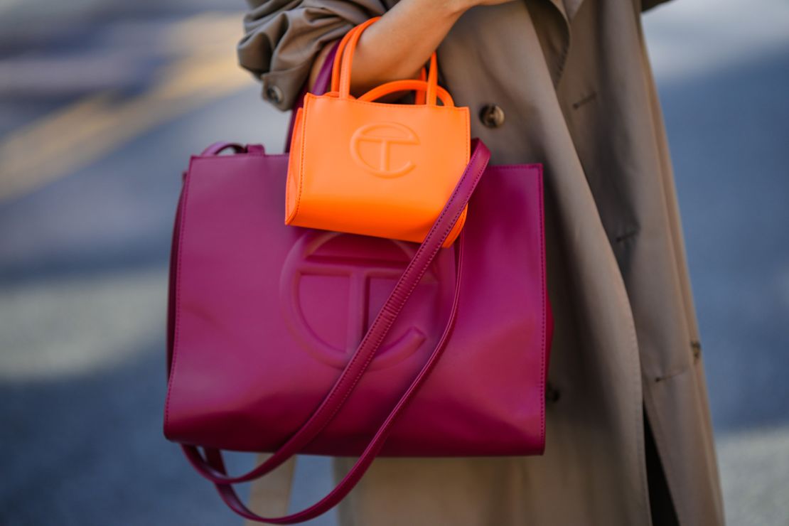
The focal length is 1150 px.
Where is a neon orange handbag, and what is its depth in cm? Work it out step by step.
Location: (377, 156)
Endpoints: (286, 193), (468, 117)
Apparent size = √((468 − 286)² + (193 − 117)²) = 197 px
Real size ≈ 20.5 cm
Depth = focal length × real size ÷ apparent size = 1150 × 20.5 ÷ 197 = 119.7 cm
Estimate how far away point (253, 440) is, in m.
1.254
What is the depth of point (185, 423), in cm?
124.6
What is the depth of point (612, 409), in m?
1.310
